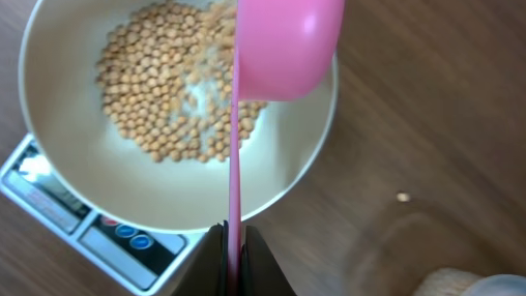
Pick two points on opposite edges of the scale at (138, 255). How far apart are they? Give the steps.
Physical size ~ 15.4 cm
Opposite edges: (1, 168), (176, 267)
Size in the image = sqrt((176 - 1)**2 + (267 - 168)**2) = 201 px
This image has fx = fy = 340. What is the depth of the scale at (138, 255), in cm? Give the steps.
Depth = focal length * physical size / size in the image = 340 * 15.4 / 201 = 26.0 cm
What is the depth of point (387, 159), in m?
0.291
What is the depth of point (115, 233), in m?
0.256
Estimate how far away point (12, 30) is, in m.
0.269
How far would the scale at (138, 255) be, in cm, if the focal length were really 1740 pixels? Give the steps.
Depth = focal length * physical size / size in the image = 1740 * 15.4 / 201 = 133.3 cm
